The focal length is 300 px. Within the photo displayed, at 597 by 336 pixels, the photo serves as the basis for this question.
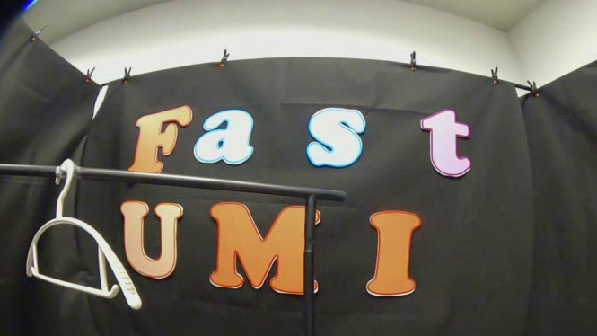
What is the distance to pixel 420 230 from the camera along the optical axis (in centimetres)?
94.7

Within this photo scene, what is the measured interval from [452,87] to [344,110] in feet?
1.84

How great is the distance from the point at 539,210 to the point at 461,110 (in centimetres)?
61.5

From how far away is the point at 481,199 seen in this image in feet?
3.17

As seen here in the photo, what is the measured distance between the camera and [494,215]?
0.94m

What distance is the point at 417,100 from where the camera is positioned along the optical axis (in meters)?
1.16

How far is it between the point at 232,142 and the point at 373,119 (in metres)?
0.58

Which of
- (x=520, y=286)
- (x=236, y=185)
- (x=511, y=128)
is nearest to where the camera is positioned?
(x=236, y=185)

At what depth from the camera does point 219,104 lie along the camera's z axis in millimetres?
1244

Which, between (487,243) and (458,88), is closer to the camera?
(487,243)

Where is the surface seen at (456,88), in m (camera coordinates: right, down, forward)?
(0.720, -0.469, 1.184)

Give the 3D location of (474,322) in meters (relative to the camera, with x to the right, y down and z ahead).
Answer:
(0.654, 0.653, 0.787)

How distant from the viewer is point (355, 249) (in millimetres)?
943

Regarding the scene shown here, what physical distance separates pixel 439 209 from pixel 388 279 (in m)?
0.36

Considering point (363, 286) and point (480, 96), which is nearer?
point (363, 286)

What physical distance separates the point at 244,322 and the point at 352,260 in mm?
472

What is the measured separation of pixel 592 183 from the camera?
0.63m

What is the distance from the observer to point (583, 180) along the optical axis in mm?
676

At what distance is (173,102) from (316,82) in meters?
0.69

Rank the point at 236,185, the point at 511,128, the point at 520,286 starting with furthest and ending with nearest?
the point at 511,128 > the point at 520,286 > the point at 236,185

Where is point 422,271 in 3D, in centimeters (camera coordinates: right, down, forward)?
(43.7, 41.6, 89.0)

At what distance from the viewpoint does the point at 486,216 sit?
3.073 ft

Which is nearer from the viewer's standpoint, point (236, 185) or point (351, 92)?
point (236, 185)
